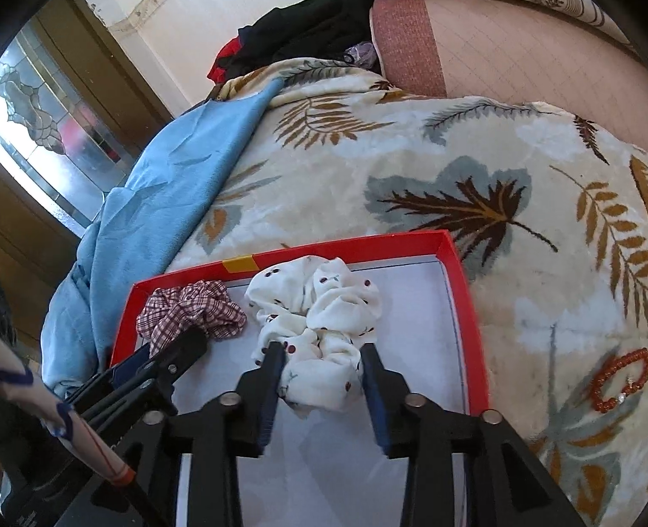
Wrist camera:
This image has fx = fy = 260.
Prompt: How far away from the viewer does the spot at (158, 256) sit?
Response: 9.6 inches

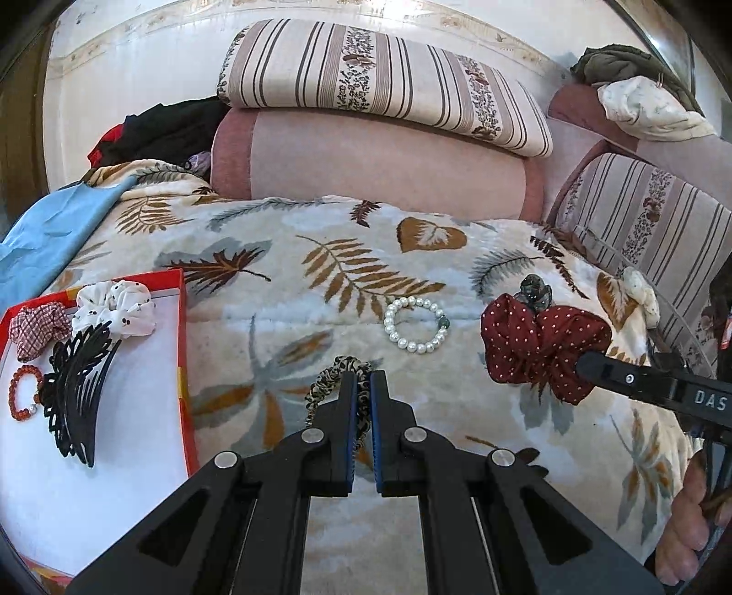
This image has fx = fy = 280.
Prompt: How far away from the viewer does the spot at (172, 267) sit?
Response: 10.7 inches

